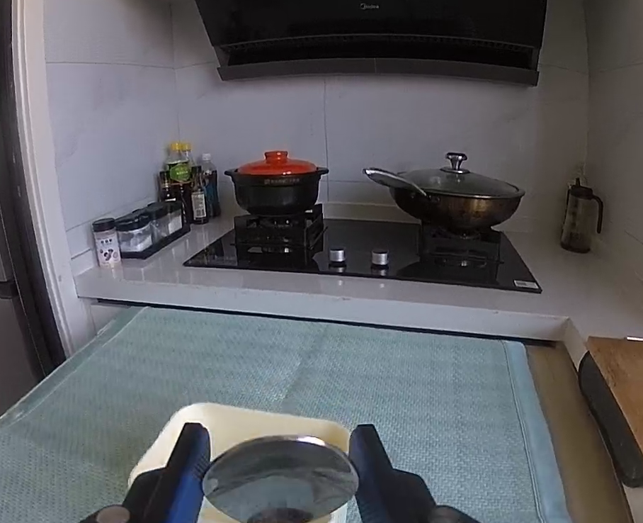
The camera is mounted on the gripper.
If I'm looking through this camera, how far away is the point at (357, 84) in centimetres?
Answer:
117.7 centimeters
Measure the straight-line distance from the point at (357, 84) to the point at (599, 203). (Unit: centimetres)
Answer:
73.0 centimeters
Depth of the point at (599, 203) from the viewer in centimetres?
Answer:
96.2 centimeters
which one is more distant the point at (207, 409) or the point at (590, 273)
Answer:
The point at (590, 273)
